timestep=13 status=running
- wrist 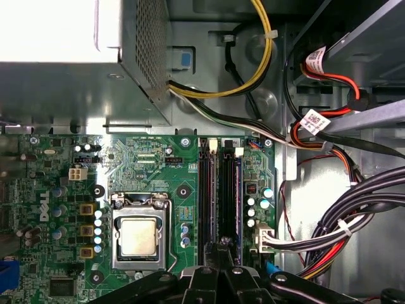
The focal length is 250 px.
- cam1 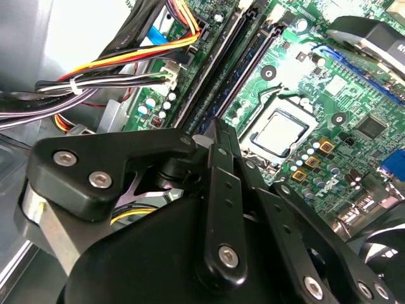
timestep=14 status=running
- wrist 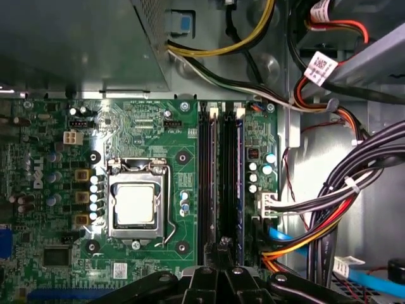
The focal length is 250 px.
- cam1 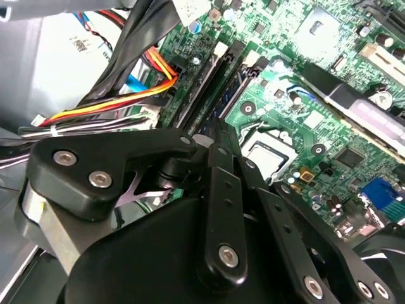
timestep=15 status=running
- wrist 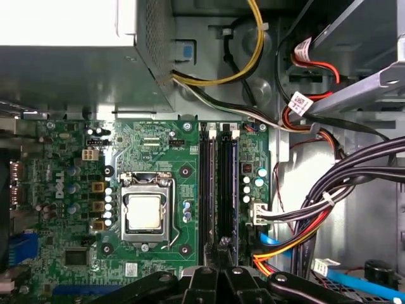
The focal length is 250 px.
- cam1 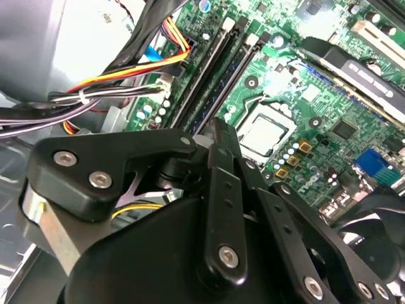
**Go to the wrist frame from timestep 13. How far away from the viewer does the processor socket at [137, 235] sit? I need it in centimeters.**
21.3 cm

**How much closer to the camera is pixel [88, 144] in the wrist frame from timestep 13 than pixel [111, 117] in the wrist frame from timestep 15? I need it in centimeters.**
3.7 cm

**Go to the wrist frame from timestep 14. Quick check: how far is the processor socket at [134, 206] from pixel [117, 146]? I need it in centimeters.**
5.3 cm

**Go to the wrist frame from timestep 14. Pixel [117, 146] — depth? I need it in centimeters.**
21.2 cm

